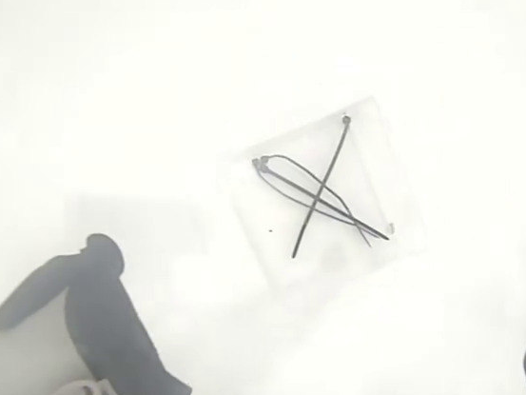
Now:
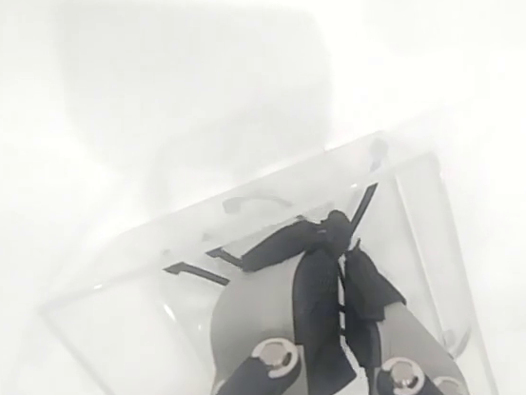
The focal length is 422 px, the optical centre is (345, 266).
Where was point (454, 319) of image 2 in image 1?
[391, 216]
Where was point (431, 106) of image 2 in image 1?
[366, 102]
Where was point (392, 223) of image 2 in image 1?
[354, 159]
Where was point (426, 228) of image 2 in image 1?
[371, 163]
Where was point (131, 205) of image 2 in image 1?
[227, 148]
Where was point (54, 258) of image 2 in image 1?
[185, 177]
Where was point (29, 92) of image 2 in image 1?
[186, 92]
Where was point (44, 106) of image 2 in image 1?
[192, 98]
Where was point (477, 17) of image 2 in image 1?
[381, 65]
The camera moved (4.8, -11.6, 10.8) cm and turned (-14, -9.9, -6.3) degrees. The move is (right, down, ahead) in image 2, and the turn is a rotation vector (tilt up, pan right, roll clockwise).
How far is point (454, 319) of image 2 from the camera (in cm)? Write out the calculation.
Same point in image 1: (391, 216)
Lens distortion: small
With the camera's turn undone = (391, 216) rotated by (14, 9.9, 6.3) degrees = (484, 112)
Disparity in y = 112 - 319 = -207 px
Pixels from centre = 112 - 266 = -154 px
Depth = (focal length * move down - pixels from centre * move ahead) / disparity = (422 * (-11.6) - (-154) * 10.8) / (-207) = (-4895.2 - (-1663.2)) / (-207) = -3232 / (-207) = 15.6 cm
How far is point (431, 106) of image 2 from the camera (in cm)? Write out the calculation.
Same point in image 1: (366, 102)
Lens distortion: small
With the camera's turn undone = (366, 102) rotated by (14, 9.9, 6.3) degrees = (477, -31)
Disparity in y = -31 - 106 = -137 px
Pixels from centre = -31 - 266 = -297 px
Depth = (focal length * move down - pixels from centre * move ahead) / disparity = (422 * (-11.6) - (-297) * 10.8) / (-137) = (-4895.2 - (-3207.6)) / (-137) = -1687.6 / (-137) = 12.3 cm
